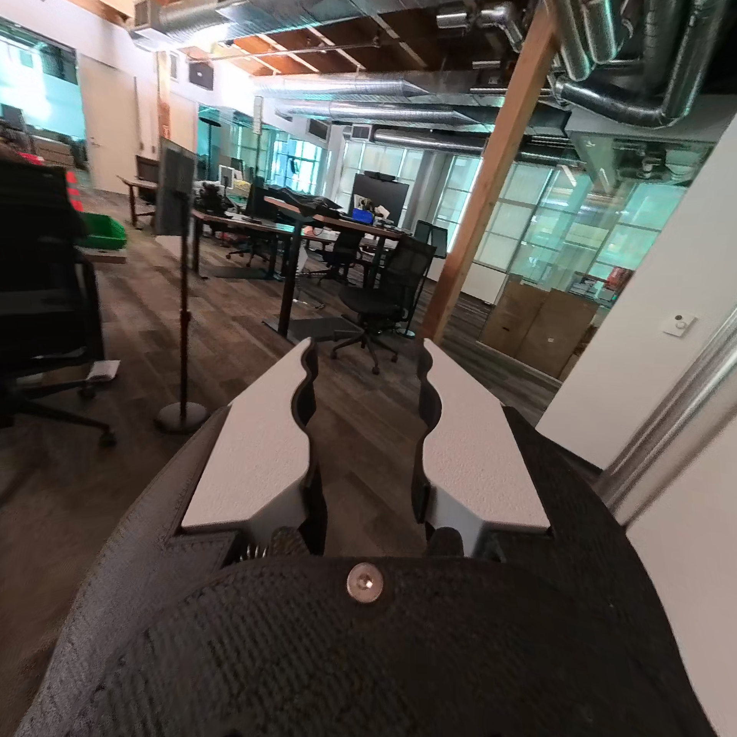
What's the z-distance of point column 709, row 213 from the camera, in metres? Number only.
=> 1.612
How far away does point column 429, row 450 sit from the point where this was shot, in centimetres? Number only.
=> 7.9
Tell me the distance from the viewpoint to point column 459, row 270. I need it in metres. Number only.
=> 2.747
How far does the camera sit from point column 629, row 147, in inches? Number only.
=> 155.0
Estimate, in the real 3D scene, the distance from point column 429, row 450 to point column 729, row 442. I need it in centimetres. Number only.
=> 189.0
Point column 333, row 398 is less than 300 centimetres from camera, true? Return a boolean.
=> True
